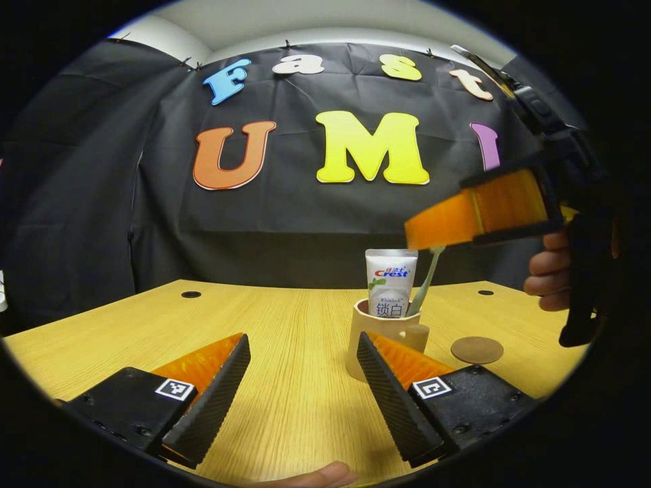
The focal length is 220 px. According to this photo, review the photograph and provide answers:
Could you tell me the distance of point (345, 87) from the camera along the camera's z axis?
0.588 metres

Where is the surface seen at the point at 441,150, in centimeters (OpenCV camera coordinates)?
(38.7, -34.7, 57.5)

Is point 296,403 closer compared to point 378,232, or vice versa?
point 296,403

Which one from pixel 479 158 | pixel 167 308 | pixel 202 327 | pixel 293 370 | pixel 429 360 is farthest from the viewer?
pixel 479 158

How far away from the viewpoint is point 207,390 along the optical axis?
0.214ft

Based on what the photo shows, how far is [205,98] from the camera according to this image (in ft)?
1.917

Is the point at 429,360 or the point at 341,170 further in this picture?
the point at 341,170

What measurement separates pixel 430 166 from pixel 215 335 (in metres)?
0.725

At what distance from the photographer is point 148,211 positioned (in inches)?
22.15

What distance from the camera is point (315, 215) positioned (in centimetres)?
58.7

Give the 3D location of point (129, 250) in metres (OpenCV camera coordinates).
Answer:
(-0.677, 0.020, 0.526)

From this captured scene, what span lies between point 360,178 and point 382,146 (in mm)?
147

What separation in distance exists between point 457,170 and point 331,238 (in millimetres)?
487

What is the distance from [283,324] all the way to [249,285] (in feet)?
0.998

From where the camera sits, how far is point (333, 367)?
0.227 metres

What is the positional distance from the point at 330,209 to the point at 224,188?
33.0 cm

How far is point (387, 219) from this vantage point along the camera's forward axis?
1.906 feet

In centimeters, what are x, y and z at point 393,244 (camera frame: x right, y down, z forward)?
(19.2, 0.0, 58.8)

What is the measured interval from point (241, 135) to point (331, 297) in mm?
637

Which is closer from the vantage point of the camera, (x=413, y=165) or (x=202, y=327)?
(x=202, y=327)

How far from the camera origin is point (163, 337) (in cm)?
23.4

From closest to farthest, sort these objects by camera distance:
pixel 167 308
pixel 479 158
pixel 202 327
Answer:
pixel 202 327, pixel 167 308, pixel 479 158

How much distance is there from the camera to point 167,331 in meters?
0.257
